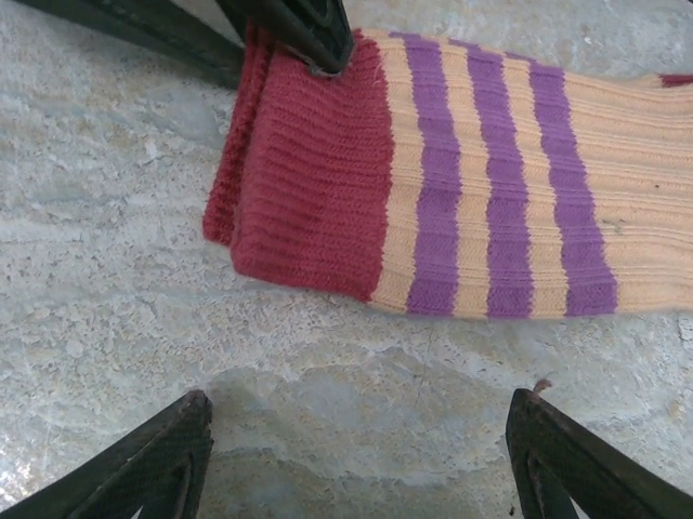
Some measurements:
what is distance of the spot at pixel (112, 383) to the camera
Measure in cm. about 10.1 cm
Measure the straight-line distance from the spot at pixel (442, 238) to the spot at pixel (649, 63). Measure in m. about 0.133 m
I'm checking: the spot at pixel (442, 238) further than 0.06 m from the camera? yes
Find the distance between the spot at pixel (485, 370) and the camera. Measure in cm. about 11.8 cm
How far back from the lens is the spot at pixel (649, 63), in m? about 0.171 m
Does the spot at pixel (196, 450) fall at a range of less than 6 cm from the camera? no
